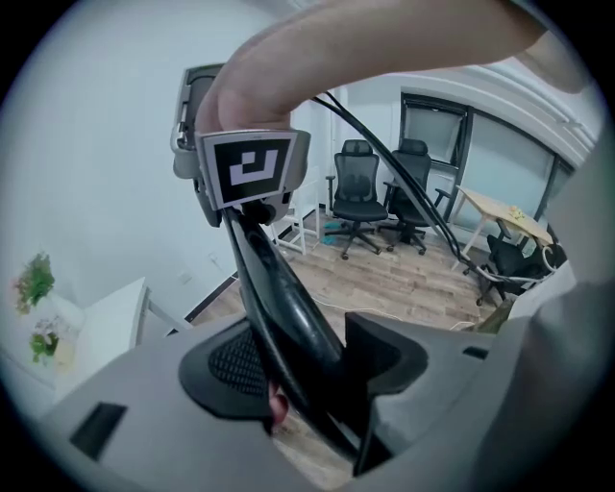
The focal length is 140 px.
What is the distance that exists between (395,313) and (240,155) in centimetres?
131.1

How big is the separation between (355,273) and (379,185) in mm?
1195

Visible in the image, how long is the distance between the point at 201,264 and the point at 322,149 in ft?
6.937

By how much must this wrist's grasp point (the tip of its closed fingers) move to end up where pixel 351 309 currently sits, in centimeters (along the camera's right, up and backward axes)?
(34.5, -45.6, -93.7)

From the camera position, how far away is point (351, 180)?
1.547 metres

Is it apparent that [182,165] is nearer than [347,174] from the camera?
Yes

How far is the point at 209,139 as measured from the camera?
0.201 feet

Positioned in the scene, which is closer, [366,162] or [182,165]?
[182,165]

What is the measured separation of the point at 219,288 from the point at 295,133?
142.5cm

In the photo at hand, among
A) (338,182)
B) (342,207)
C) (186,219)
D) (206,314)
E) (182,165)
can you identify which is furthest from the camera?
(338,182)

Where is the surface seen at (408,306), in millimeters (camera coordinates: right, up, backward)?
(854, -511, -1004)

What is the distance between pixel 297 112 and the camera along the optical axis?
4.443ft

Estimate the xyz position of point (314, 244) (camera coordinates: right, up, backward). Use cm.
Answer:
(10.5, 0.1, -171.7)

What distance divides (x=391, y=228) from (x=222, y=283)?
2.059 meters

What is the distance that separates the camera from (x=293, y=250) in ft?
5.419

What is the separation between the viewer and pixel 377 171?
1610mm

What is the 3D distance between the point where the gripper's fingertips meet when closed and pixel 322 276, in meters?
1.255

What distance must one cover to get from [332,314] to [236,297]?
82.7cm

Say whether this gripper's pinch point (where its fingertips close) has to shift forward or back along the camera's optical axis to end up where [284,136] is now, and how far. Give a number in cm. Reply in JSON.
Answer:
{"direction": "back", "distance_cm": 2.2}

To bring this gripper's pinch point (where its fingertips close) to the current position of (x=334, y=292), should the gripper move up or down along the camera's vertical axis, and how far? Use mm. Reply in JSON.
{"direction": "down", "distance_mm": 355}

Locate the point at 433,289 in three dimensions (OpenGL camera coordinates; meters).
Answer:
(1.208, -0.427, -1.076)

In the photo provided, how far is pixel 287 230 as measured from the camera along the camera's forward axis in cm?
190.0

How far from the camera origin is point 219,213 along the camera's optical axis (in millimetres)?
171

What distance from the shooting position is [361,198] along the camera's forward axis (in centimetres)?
159.6

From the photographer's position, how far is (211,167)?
0.247ft

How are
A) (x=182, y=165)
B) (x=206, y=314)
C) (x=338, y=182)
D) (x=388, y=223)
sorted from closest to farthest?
(x=182, y=165) → (x=206, y=314) → (x=338, y=182) → (x=388, y=223)

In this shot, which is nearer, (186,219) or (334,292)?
(186,219)
